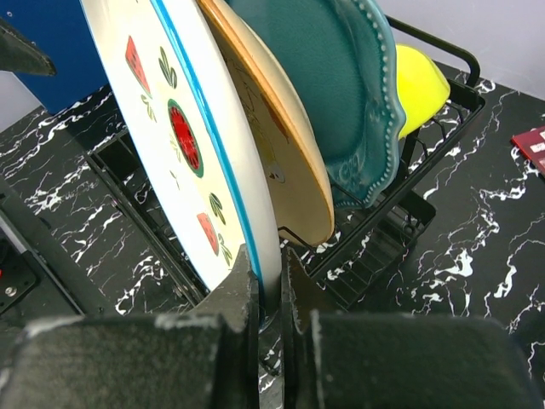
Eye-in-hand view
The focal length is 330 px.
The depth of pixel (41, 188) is 0.597 m.
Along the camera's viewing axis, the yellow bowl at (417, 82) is 0.238 m out.
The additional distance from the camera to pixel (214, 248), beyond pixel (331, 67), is 0.040 m.
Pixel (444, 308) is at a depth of 0.417 m.
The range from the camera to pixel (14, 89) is 0.677 m.
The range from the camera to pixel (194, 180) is 0.192 m.
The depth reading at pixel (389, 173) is 0.179 m.
